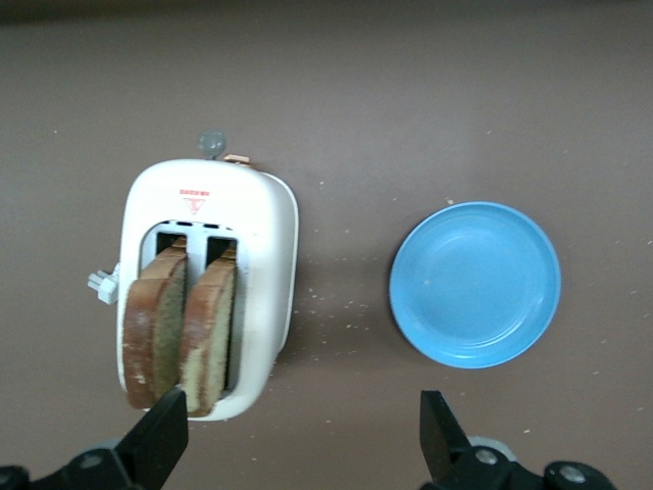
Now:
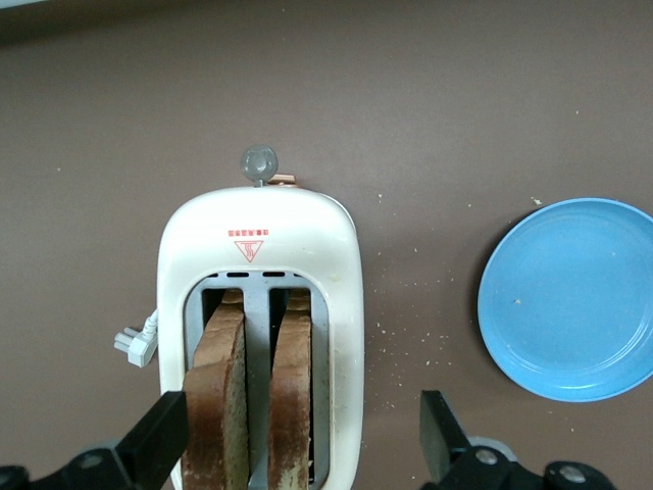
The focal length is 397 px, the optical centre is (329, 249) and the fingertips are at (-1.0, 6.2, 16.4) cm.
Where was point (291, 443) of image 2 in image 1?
[198, 332]
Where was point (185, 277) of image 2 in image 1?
[144, 222]
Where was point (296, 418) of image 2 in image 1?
[203, 315]
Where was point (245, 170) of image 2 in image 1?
[200, 147]
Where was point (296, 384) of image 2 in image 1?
[208, 295]
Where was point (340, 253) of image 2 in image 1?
[263, 215]
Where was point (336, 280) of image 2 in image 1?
[257, 235]
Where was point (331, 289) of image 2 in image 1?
[252, 242]
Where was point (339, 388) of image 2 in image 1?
[251, 316]
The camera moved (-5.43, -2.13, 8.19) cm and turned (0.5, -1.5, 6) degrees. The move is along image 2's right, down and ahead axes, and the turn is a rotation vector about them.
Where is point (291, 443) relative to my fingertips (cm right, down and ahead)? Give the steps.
Match in image 1: (198, 332)
Lens distortion: small
Without the rotation = (198, 332) rotated by (-0.5, 1.5, -6) degrees = (219, 348)
Shift in y = 348 - 443 = -95 px
Pixels from centre = 348 - 249 = 99 px
Depth = (focal length * move down - pixels from centre * move ahead) / shift = (397 * (-2.13) - 99 * 8.19) / (-95) = (-845.61 - 810.81) / (-95) = -1656.42 / (-95) = 17.4 cm
Right of the camera = (x - centre x) * depth / focal length = (291 - 329) * 17.4 / 397 = -1.7 cm
Down from the camera = (y - centre y) * depth / focal length = (443 - 249) * 17.4 / 397 = 8.5 cm
From the fingertips = (right, down, depth) - fingertips = (-1.7, 8.5, 17.4) - (-1.0, 6.2, 16.4) = (-0.7, 2.3, 1.0) cm
Between the fingers? no
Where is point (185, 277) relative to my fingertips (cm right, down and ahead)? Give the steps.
Match in image 1: (144, 222)
Lens distortion: small
Without the rotation = (144, 222) rotated by (-0.5, 1.5, -6) degrees = (155, 244)
Shift in y = 244 - 277 = -33 px
Pixels from centre = 244 - 249 = -5 px
Depth = (focal length * move down - pixels from centre * move ahead) / shift = (397 * (-2.13) - (-5) * 8.19) / (-33) = (-845.61 - (-40.95)) / (-33) = -804.66 / (-33) = 24.4 cm
Right of the camera = (x - centre x) * depth / focal length = (185 - 329) * 24.4 / 397 = -8.9 cm
Down from the camera = (y - centre y) * depth / focal length = (277 - 249) * 24.4 / 397 = 1.7 cm
From the fingertips = (right, down, depth) - fingertips = (-8.9, 1.7, 24.4) - (-1.0, 6.2, 16.4) = (-7.9, -4.5, 8.0) cm
Between the fingers? no
